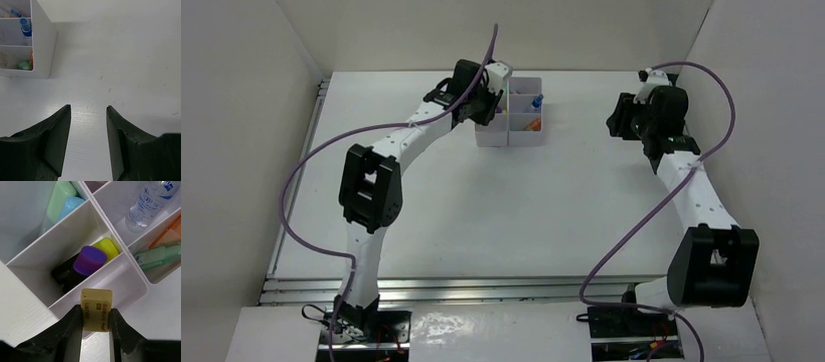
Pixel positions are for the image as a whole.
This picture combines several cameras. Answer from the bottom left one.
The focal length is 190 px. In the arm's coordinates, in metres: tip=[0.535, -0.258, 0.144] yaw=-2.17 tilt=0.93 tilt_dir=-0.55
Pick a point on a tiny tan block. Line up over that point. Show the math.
Tiny tan block: pixel (96, 305)
Where the gripper would land: (95, 311)
Offset right in the image ≈ 0.002 m
Offset up in the image ≈ 0.005 m
Image right, in the arm's axes = (cos(yaw), sin(yaw)) = (cos(-2.17), sin(-2.17)) = (-0.564, -0.826)
Image up, in the arm's axes = (-sin(yaw), cos(yaw)) = (0.826, -0.564)
Move = offset right × image right + offset up × image up = 0.002 × (-0.564, -0.826) + 0.005 × (0.826, -0.564) = (0.003, -0.004) m
Target = tip + move = (0.535, -0.258) + (0.003, -0.004) = (0.538, -0.262) m
Length of the move = √(0.003² + (-0.004)²) = 0.005 m
Lined up to begin with (within 0.02 m)? 0.005 < 0.02, so yes
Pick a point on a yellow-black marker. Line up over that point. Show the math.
Yellow-black marker: pixel (106, 246)
Where the gripper would land: (95, 311)
Offset right in the image ≈ 0.006 m
Offset up in the image ≈ 0.062 m
Image right, in the arm's axes = (cos(yaw), sin(yaw)) = (cos(-2.17), sin(-2.17)) = (-0.564, -0.826)
Image up, in the arm's axes = (-sin(yaw), cos(yaw)) = (0.826, -0.564)
Move = offset right × image right + offset up × image up = 0.006 × (-0.564, -0.826) + 0.062 × (0.826, -0.564) = (0.048, -0.040) m
Target = tip + move = (0.535, -0.258) + (0.048, -0.040) = (0.583, -0.298) m
Length of the move = √(0.048² + (-0.040)²) = 0.062 m
Lined up to begin with (within 0.02 m)? 0.062 ≥ 0.02, so no
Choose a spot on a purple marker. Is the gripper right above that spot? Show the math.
Purple marker: pixel (90, 260)
Where the gripper would land: (95, 311)
Offset right in the image ≈ -0.008 m
Offset up in the image ≈ 0.045 m
Image right, in the arm's axes = (cos(yaw), sin(yaw)) = (cos(-2.17), sin(-2.17)) = (-0.564, -0.826)
Image up, in the arm's axes = (-sin(yaw), cos(yaw)) = (0.826, -0.564)
Move = offset right × image right + offset up × image up = -0.008 × (-0.564, -0.826) + 0.045 × (0.826, -0.564) = (0.042, -0.019) m
Target = tip + move = (0.535, -0.258) + (0.042, -0.019) = (0.577, -0.277) m
Length of the move = √(0.042² + (-0.019)²) = 0.046 m
Lined up (within 0.02 m)? 0.046 ≥ 0.02, so no
